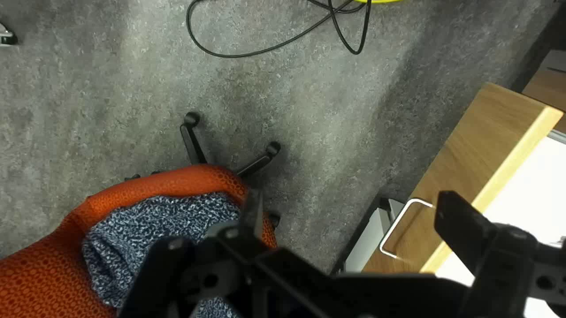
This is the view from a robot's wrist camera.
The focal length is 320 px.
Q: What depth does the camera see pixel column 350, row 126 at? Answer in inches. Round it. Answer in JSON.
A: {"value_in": 48}
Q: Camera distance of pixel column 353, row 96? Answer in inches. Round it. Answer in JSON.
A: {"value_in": 47}
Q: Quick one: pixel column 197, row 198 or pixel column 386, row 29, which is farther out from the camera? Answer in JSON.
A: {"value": "pixel column 386, row 29"}
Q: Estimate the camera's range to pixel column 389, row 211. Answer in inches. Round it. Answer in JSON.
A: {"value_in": 48}
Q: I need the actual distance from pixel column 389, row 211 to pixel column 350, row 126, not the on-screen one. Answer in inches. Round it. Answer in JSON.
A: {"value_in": 14}
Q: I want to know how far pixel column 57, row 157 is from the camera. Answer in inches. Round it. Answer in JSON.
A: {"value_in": 62}
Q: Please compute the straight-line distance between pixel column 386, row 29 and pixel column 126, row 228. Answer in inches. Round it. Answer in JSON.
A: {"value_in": 39}
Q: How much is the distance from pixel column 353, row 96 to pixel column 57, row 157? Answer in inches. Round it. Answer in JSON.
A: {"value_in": 56}
